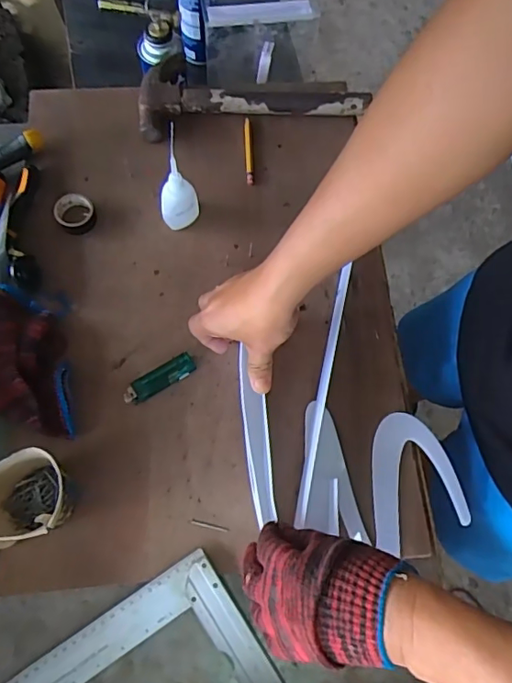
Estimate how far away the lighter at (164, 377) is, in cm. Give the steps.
Edge pixels: (124, 399), (194, 359)
Real span across the view ≈ 8.6 cm
Apparent span = √((194 - 124)² + (399 - 359)²) = 81 px
Focal length ≈ 520 px
Distance = focal length × real span / apparent span = 520 × 8.6 / 81 = 55.2 cm
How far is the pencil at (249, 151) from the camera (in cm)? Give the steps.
Edge pixels: (247, 117), (250, 185)
Real span across the view ≈ 8.7 cm
Apparent span = √((250 - 247)² + (185 - 117)²) = 68 px
Distance = focal length × real span / apparent span = 520 × 8.7 / 68 = 66.5 cm
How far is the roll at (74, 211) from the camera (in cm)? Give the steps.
Edge pixels: (52, 213), (96, 213)
Real span across the view ≈ 5.1 cm
Apparent span = 96 - 52 = 44 px
Distance = focal length × real span / apparent span = 520 × 5.1 / 44 = 60.3 cm
